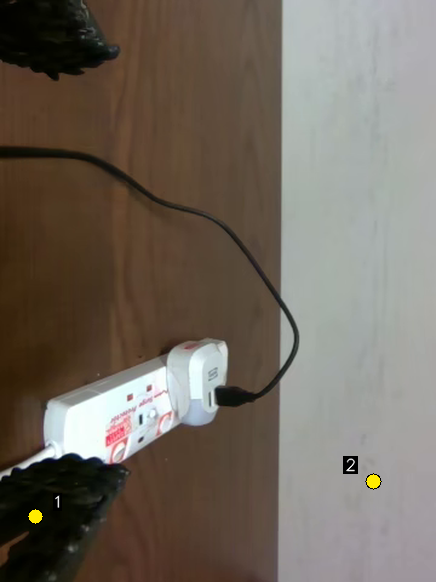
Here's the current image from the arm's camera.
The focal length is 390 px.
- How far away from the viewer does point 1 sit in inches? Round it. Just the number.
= 3
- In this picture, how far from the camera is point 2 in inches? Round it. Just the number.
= 23
